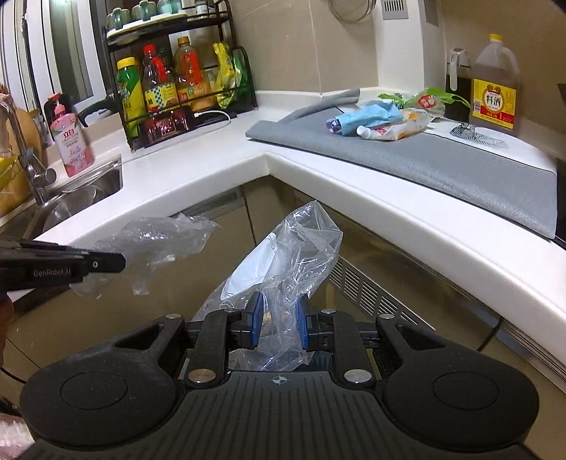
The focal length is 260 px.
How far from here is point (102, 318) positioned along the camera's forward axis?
36.5 centimetres

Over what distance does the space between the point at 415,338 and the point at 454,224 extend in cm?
18.2

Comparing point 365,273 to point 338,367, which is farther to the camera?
point 365,273

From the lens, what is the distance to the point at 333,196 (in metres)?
0.312

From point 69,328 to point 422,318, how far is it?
53.7cm

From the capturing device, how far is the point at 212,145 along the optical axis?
1.644ft

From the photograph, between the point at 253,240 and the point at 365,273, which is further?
the point at 253,240

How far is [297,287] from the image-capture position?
14.7cm

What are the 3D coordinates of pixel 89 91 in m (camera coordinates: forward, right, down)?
(0.654, -0.692, -0.523)

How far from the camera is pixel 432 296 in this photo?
256mm

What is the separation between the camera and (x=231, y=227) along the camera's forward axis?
0.454m

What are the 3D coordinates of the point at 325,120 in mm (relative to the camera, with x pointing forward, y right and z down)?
(491, 88, -233)

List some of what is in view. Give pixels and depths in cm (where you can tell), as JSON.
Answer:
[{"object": "oil jug", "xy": [494, 96]}, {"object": "pink soap bottle", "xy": [69, 138], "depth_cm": 55.9}, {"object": "grey mat", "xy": [442, 163], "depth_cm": 29.1}]

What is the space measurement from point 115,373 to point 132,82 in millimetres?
758

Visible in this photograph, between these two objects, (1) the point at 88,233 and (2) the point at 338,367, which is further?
(1) the point at 88,233

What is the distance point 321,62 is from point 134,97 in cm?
49.5

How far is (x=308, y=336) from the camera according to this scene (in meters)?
0.094

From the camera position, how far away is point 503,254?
0.167 meters
